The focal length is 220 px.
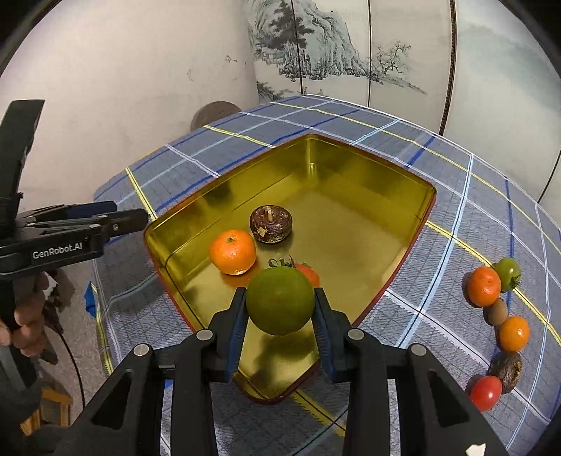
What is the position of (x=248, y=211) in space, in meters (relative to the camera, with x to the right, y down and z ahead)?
(-0.034, -0.029, 0.236)

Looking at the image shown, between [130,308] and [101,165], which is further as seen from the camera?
[101,165]

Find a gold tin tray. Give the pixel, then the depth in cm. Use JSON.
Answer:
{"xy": [403, 196], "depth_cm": 21.0}

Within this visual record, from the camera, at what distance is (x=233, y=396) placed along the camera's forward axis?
121 millimetres

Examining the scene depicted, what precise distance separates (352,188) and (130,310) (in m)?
0.282

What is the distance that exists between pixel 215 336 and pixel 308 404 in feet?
0.313

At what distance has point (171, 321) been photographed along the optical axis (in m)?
0.162

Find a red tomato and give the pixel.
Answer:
[486,393]

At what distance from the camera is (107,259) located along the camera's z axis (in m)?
0.210

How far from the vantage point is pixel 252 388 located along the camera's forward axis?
0.400 feet

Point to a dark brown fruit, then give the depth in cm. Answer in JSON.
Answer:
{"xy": [271, 225], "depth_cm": 19.2}

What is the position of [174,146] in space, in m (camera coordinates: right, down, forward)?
(-0.236, -0.207, 0.413)

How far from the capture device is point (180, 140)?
432 millimetres

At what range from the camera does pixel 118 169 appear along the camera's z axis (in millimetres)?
1217

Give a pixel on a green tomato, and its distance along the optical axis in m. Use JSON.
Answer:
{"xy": [279, 301], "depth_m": 0.095}

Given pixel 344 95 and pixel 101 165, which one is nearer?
pixel 344 95

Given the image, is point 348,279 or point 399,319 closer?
point 399,319

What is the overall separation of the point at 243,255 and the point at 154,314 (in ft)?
0.341

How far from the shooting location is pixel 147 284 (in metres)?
0.189

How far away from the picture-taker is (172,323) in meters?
0.161

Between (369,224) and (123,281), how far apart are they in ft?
0.899

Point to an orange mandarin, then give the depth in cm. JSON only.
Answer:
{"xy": [233, 252], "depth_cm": 16.7}
